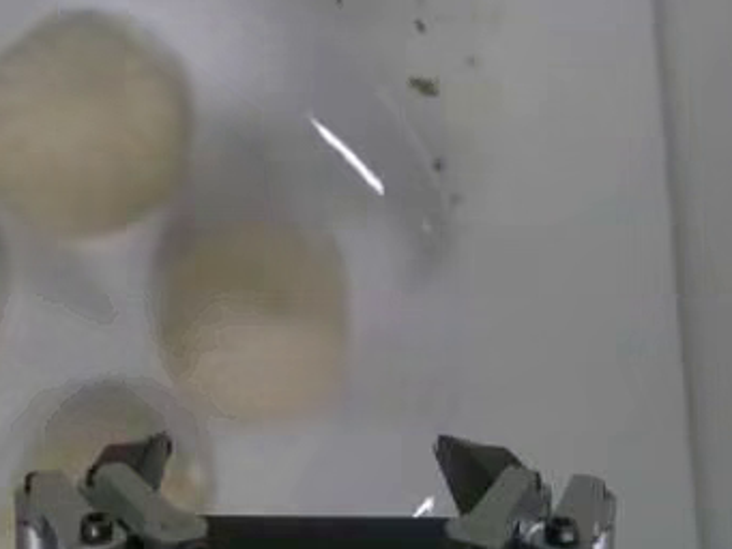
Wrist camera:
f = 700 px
- what is distance of the baozi at pixel (86, 121) to the camera
I need it in centimetres. Answer in a sentence.
- I'd say 26.6 cm.
- what is distance of the spot at (604, 292) to the camera
I need it in centimetres. Answer in a sentence.
- I'd say 36.5 cm.
- what is distance of the spot at (660, 9) to the camera
I need it in centimetres. Answer in a sentence.
- I'd say 39.0 cm.
- what is distance of the spot at (41, 350) to the camera
I need it in centimetres. Answer in a sentence.
- I'd say 25.7 cm.
- what is distance of the spot at (241, 7) to the camera
I need it in centimetres. Answer in a sentence.
- I'd say 28.4 cm.
- what is distance of the spot at (694, 106) to the camera
I need it in centimetres. Answer in a sentence.
- I'd say 39.2 cm.
- Can you tell how far the spot at (724, 477) is from the camera? I need it in centimetres. Answer in a sentence.
- I'd say 38.6 cm.
